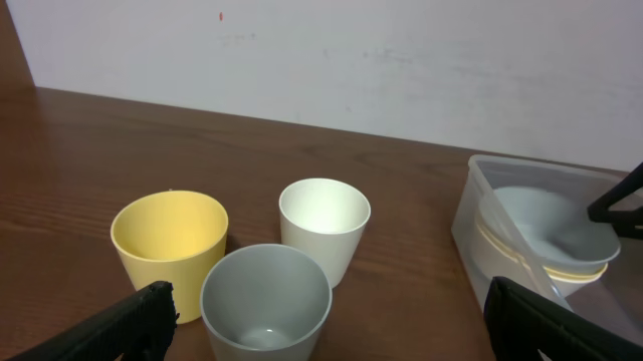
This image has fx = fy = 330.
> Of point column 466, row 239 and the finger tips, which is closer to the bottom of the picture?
The finger tips
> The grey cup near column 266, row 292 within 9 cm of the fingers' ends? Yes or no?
No
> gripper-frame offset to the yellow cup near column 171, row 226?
Left by 12.7 cm; down by 7.9 cm; forward by 15.4 cm
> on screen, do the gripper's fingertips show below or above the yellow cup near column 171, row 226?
Below
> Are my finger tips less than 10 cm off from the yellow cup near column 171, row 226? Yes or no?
No
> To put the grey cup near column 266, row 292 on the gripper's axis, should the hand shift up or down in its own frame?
Down
